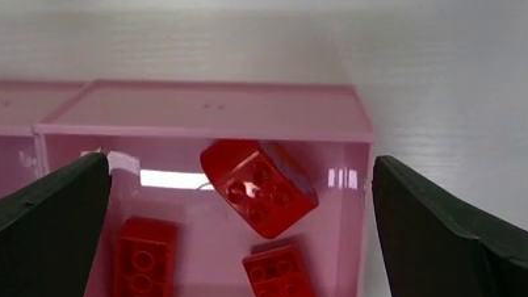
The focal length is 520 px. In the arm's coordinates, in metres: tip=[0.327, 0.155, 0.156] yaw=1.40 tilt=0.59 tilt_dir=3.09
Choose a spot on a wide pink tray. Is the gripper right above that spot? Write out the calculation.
Wide pink tray: at (221, 108)
Where the gripper would land: (270, 63)
Error right in the image ~ -0.022 m
Error up in the image ~ -0.014 m
Image right, in the arm's axes = (cos(yaw), sin(yaw)) = (cos(1.40), sin(1.40)) = (0.170, 0.985)
Image up, in the arm's axes = (-sin(yaw), cos(yaw)) = (-0.985, 0.170)
Move = error right * image right + error up * image up = -0.022 * (0.170, 0.985) + (-0.014) * (-0.985, 0.170) = (0.010, -0.024) m
Target = tip + move = (0.327, 0.155) + (0.010, -0.024) = (0.337, 0.131) m
Length of the move = sqrt(0.010**2 + (-0.024)**2) = 0.026 m
Lined up (within 0.02 m)? 0.026 >= 0.02, so no
